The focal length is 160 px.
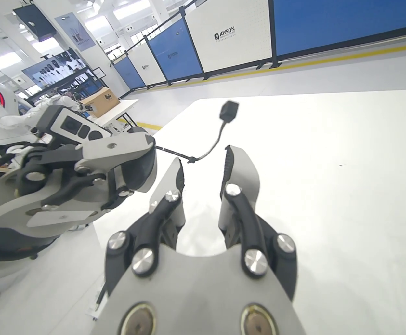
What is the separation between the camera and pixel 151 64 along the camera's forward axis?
11.585 feet

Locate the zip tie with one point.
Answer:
(172, 152)

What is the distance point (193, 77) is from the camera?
10.086 ft

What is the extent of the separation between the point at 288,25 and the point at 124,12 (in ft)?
15.484

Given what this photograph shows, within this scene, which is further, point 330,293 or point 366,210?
point 366,210

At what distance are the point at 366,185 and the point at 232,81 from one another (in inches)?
97.60

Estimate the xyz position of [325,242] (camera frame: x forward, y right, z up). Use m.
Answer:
(0.180, 0.150, -0.090)

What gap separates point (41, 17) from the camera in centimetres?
332.0

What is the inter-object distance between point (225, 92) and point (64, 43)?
190.69 inches

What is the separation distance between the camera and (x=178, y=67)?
10.265ft

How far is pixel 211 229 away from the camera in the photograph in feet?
0.807

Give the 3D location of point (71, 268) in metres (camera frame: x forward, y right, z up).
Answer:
(1.208, -1.048, -0.804)

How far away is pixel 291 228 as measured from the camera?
0.664ft

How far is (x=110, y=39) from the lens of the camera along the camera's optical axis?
407.7cm

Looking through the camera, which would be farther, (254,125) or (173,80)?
(173,80)

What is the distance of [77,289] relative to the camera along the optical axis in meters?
1.072

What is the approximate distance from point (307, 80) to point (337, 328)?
1.999m

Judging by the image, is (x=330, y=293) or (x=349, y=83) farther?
(x=349, y=83)
